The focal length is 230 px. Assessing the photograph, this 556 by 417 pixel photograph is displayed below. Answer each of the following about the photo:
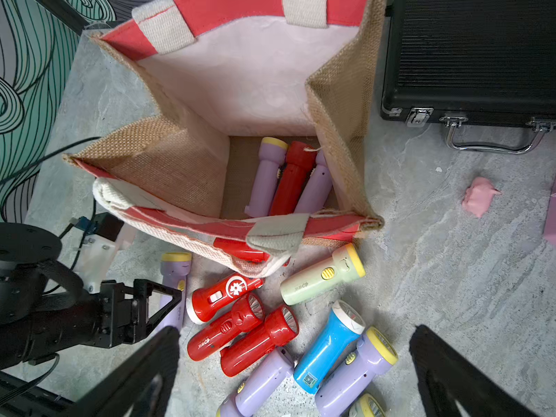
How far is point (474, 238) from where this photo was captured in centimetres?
31.6

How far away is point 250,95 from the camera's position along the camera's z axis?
30.8 cm

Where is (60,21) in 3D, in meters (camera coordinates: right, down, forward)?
(-0.514, -0.414, 0.575)

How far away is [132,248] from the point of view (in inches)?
17.45

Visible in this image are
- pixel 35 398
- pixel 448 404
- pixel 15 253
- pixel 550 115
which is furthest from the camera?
pixel 35 398

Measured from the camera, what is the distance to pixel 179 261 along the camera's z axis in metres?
0.396

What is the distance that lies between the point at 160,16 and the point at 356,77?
179mm

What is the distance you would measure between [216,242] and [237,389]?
0.287 metres

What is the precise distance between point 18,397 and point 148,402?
0.608 meters

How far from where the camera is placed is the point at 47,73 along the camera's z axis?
1.863 feet

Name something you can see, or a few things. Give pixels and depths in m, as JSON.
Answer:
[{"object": "tote bag", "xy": [166, 163], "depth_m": 0.254}, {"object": "black hard case", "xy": [492, 61], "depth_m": 0.291}]

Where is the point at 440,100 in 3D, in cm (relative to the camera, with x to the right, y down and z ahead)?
(21.6, -13.5, 30.1)

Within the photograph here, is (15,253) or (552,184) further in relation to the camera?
(552,184)

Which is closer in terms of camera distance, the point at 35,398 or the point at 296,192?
the point at 296,192

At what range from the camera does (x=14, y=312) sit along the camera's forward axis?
213mm

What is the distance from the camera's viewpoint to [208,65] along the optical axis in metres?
0.258

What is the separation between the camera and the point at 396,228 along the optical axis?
34.2 centimetres

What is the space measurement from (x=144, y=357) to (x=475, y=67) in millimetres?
433
